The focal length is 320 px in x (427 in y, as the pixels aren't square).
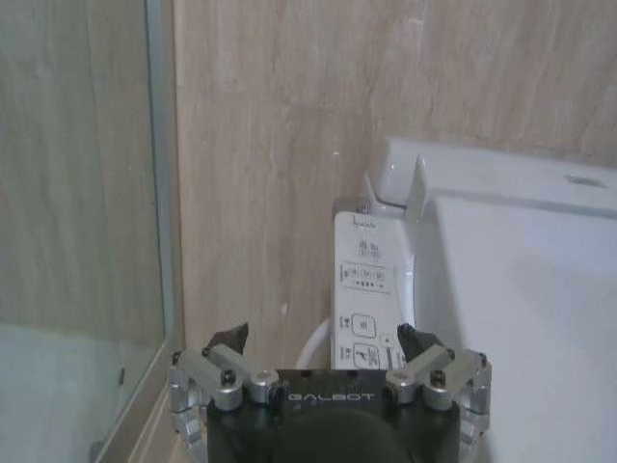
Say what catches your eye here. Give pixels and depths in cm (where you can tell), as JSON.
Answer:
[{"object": "panel", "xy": [365, 309], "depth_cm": 26.5}, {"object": "lid", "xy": [521, 290]}]

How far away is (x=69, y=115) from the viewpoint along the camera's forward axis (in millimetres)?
447

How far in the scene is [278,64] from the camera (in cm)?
58.2

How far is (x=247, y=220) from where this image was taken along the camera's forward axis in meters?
0.650

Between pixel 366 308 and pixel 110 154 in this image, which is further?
pixel 110 154

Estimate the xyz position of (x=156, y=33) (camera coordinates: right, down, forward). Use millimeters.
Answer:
(-277, -273, 571)

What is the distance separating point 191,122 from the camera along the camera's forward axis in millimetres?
608

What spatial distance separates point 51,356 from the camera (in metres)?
0.489

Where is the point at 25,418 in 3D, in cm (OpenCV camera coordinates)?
(-39.5, 19.1, 44.3)

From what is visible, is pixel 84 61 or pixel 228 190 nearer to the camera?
pixel 84 61

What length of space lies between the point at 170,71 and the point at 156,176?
0.511 ft

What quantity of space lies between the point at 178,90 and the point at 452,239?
53.1cm

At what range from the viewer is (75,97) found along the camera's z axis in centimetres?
45.0

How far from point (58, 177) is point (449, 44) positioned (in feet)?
2.136

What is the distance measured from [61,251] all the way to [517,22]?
2.641 feet

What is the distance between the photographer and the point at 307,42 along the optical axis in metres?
0.572

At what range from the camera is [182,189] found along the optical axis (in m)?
0.639

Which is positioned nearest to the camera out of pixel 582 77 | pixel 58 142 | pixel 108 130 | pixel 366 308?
pixel 366 308
